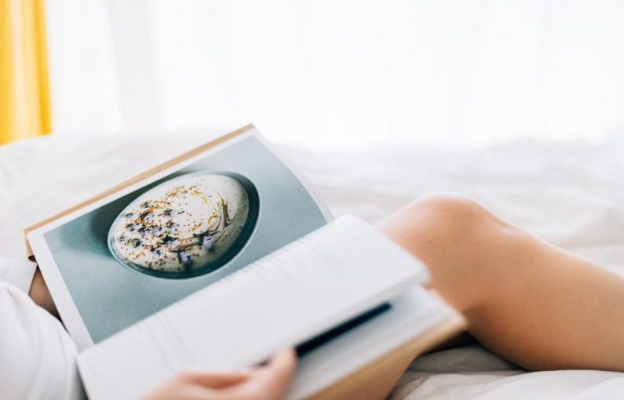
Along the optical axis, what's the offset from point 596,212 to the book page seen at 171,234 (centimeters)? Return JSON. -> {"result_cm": -19.8}
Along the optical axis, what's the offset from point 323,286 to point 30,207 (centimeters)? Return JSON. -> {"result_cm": 36.4}
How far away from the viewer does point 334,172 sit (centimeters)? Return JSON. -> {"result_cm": 112.3}
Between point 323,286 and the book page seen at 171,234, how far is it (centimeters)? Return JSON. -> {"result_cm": 21.9}
